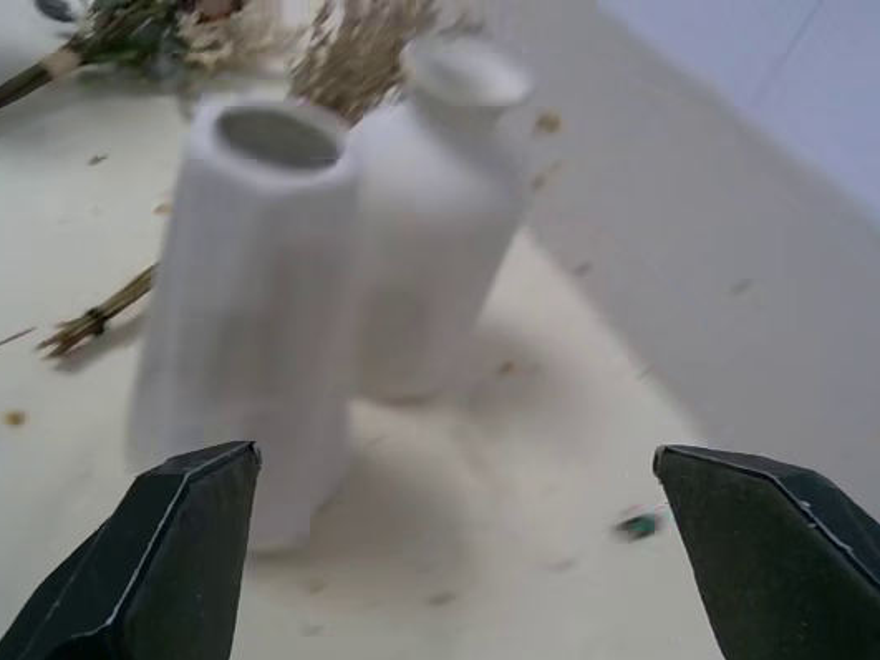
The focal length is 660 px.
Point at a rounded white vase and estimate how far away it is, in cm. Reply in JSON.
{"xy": [443, 183], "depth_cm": 22.9}
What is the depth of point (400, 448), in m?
0.28
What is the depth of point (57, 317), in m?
0.28
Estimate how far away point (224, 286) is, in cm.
16.0
